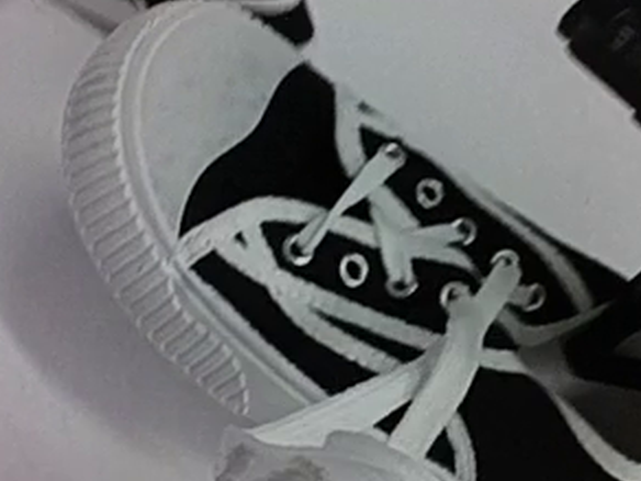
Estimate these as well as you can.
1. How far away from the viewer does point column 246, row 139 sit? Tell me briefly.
Looking through the camera, point column 246, row 139 is about 7.8 inches away.
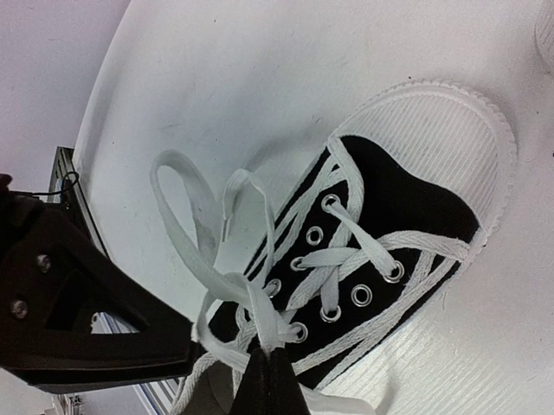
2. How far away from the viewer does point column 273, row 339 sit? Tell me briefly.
Looking through the camera, point column 273, row 339 is about 3.9 inches away.
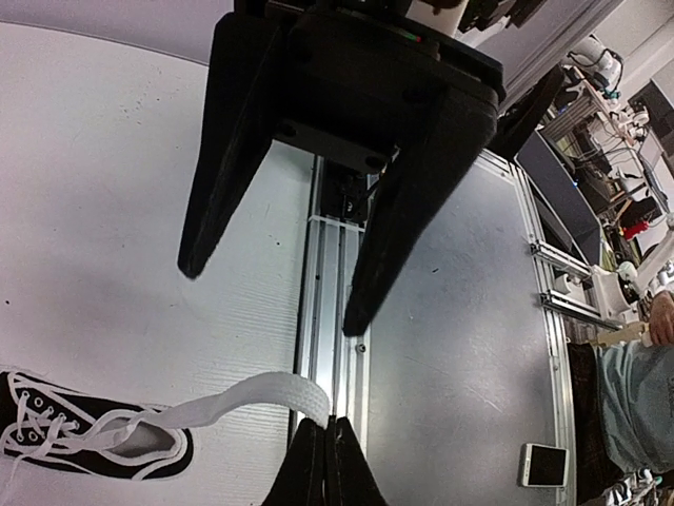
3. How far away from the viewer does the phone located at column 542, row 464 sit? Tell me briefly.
Looking through the camera, the phone located at column 542, row 464 is about 18.2 inches away.
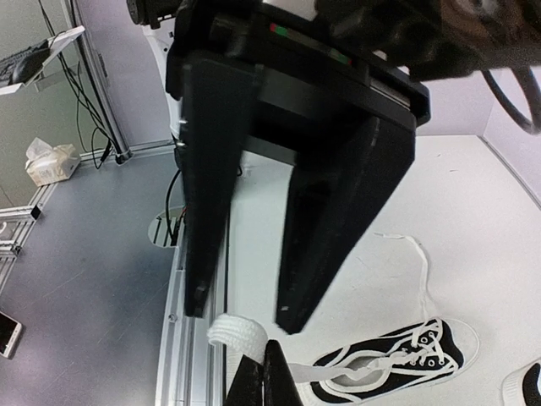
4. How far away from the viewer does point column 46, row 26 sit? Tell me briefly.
Looking through the camera, point column 46, row 26 is about 18.9 inches away.
